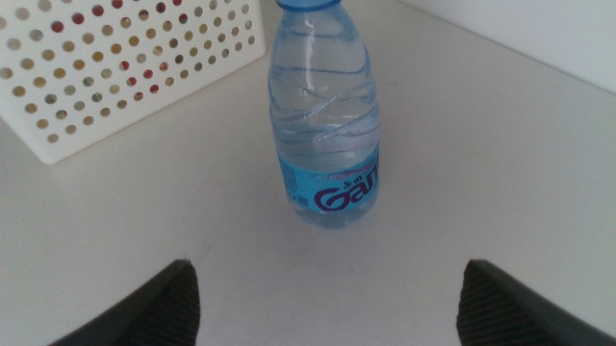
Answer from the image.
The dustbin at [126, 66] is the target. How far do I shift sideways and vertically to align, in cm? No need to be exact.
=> Left: 16 cm; up: 3 cm
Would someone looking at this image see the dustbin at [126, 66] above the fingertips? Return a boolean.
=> True
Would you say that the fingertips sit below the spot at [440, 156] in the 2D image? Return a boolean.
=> True
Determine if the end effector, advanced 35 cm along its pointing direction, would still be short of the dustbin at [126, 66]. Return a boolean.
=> False
